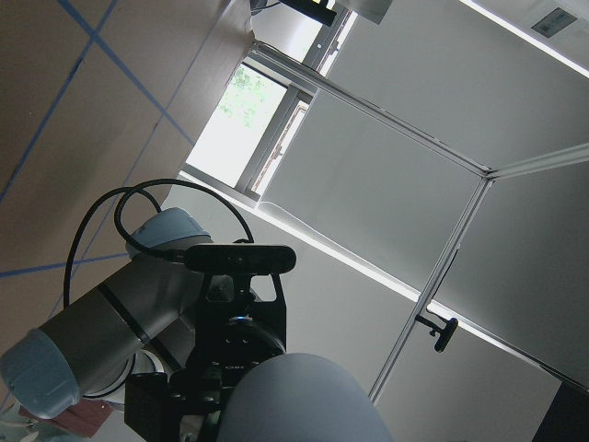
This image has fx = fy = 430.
Prompt: What distance is pixel [349, 54] from the camera at? Use a full sentence.
Response: Pixel [349, 54] lies at roughly 201.3 centimetres from the camera.

Prompt: need distance pixel [349, 54] to pixel [195, 74]
Use a full sentence.
Response: The straight-line distance between pixel [349, 54] and pixel [195, 74] is 119.4 centimetres.

Prompt: Camera distance of pixel [195, 74]? Use a full sentence.
Response: Seen from the camera, pixel [195, 74] lies at a depth of 101.8 centimetres.

Prompt: Report the depth value at pixel [296, 381]. Use a full sentence.
Response: The range from the camera to pixel [296, 381] is 26.1 centimetres.

Prompt: In three-dimensional space, how far apart are pixel [541, 215] and pixel [12, 253]? Use a full sentence.
Response: The 3D distance between pixel [541, 215] and pixel [12, 253] comes to 210.9 centimetres.

Prompt: Give me the range from the camera to pixel [558, 43]. Use a full sentence.
Response: From where the picture was taken, pixel [558, 43] is about 219.2 centimetres away.

Prompt: how about pixel [40, 262], is it farther than 30 centimetres from the camera
(yes/no)
Response: yes

Prompt: Camera-to-pixel [541, 215] range? Use a full sentence.
Response: The estimated depth of pixel [541, 215] from the camera is 202.4 centimetres.

